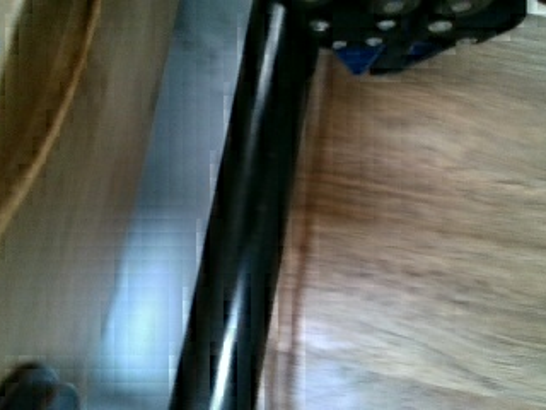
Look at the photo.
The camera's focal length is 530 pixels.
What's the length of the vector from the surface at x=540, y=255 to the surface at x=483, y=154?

45 millimetres.

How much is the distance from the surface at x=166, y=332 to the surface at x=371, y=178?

102 millimetres.

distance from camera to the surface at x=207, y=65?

230 millimetres.

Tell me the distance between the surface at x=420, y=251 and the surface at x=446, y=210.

20 millimetres.

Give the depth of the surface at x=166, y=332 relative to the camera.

208 millimetres.

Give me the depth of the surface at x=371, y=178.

212 millimetres.

